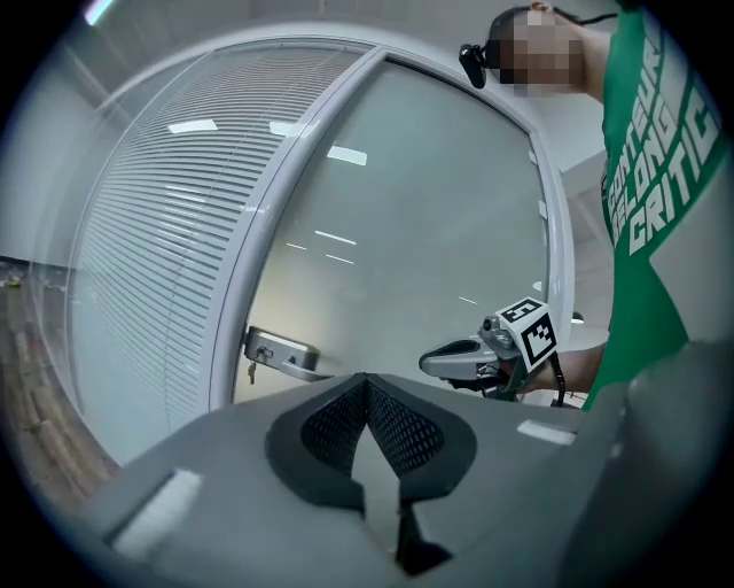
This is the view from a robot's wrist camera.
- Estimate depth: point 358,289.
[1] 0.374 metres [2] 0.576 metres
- [1] 0.374 metres
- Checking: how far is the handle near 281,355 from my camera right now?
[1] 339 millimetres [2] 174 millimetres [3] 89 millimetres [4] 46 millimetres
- [1] 339 millimetres
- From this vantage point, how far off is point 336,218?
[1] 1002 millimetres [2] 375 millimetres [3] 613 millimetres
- [2] 375 millimetres
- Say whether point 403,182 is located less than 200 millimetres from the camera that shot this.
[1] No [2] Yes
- [1] No
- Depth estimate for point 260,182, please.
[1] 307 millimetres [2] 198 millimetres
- [1] 307 millimetres
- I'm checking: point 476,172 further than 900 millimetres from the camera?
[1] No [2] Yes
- [1] No
